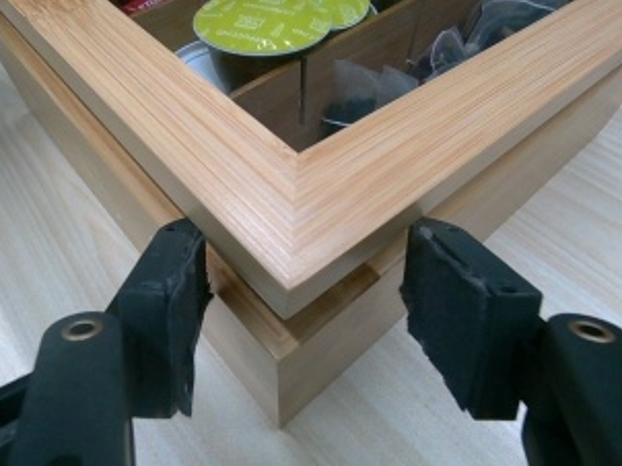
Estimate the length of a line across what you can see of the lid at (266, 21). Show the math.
True span ≈ 5.1 cm
Edge pixels: (194, 21), (328, 21)
Span in the image = 328 − 194 = 134 px
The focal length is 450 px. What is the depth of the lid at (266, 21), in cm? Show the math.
Depth = focal length × true span ÷ span in the image = 450 × 5.1 ÷ 134 = 17.1 cm
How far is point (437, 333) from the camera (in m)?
0.079
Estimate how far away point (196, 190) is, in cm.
8.1
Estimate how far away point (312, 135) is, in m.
0.198
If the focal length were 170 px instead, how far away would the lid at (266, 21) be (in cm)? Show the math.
Depth = focal length × true span ÷ span in the image = 170 × 5.1 ÷ 134 = 6.5 cm
